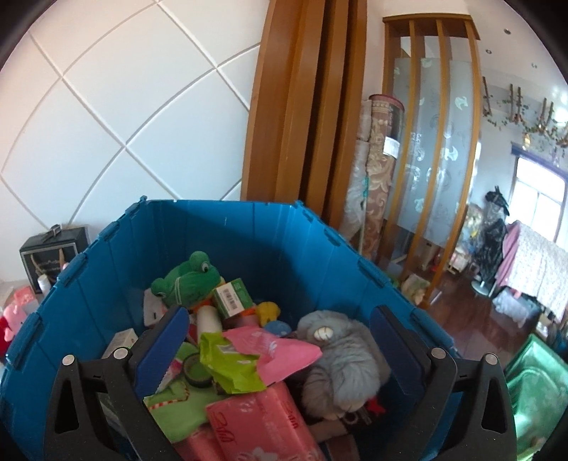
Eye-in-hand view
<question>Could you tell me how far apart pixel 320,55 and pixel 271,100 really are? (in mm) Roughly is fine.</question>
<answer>324 mm.</answer>
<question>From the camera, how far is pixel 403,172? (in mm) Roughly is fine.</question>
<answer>1078 mm.</answer>
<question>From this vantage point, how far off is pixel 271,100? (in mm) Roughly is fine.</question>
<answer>636 mm.</answer>
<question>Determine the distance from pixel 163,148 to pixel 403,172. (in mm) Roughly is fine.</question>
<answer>1200 mm.</answer>
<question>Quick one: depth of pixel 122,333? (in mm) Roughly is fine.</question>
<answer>218 mm.</answer>
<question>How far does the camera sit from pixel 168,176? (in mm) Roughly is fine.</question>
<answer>659 mm.</answer>
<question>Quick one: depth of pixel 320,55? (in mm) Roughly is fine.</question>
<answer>628 mm.</answer>
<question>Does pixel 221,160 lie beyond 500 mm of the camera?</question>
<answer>Yes.</answer>
